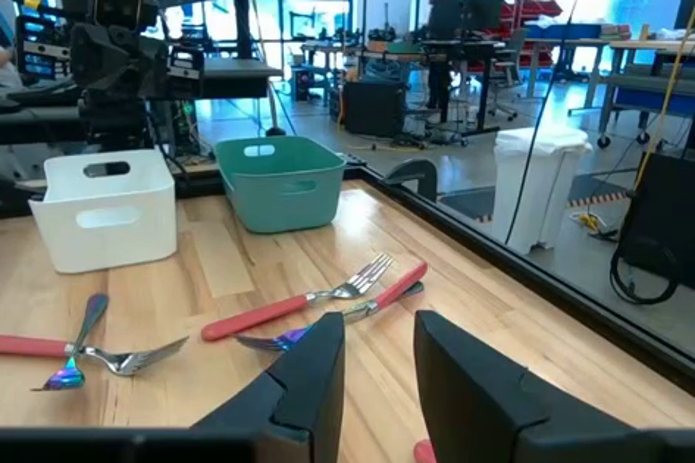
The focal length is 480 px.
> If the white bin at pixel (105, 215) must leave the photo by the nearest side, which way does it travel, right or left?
left
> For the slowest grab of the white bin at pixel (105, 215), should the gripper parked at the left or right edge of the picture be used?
right
